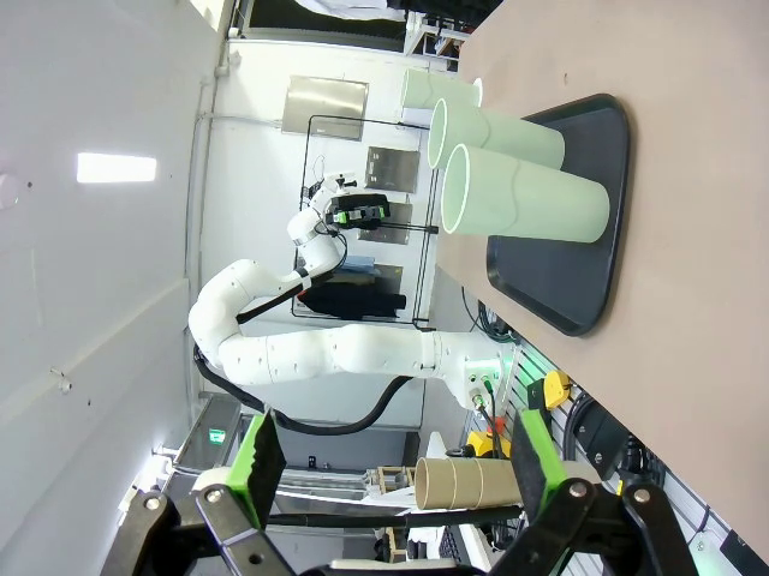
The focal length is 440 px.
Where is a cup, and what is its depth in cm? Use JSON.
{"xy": [498, 195], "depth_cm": 37.1}
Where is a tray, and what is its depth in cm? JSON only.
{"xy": [556, 279], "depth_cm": 49.6}
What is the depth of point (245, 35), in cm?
394.5
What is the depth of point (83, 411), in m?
2.195
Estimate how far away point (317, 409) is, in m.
4.472
